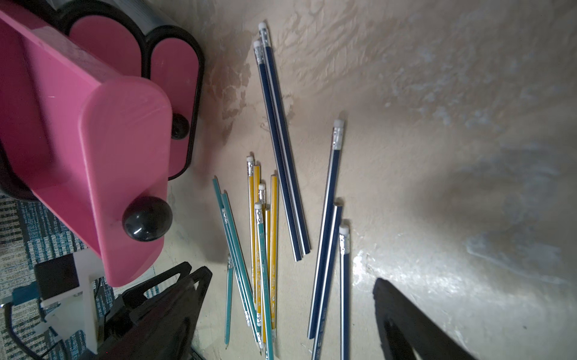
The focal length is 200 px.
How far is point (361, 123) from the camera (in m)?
0.135
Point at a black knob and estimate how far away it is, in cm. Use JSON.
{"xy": [147, 216], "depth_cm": 14.3}
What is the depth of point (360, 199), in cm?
14.5
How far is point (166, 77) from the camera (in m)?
0.231
